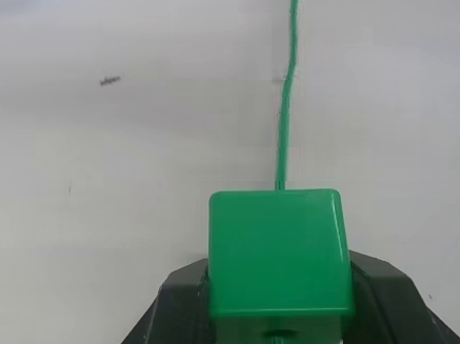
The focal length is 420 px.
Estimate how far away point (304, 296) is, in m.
0.079
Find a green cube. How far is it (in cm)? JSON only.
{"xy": [277, 263], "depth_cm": 8.3}
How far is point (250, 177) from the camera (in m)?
0.129
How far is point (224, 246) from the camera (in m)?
0.086
